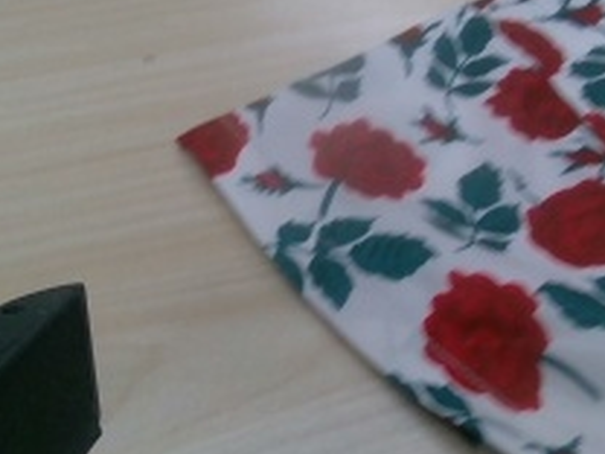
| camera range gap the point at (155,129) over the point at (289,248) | 1.4in |
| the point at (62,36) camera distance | 10.2in |
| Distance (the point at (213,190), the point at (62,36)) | 4.3in |
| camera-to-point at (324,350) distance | 6.5in |
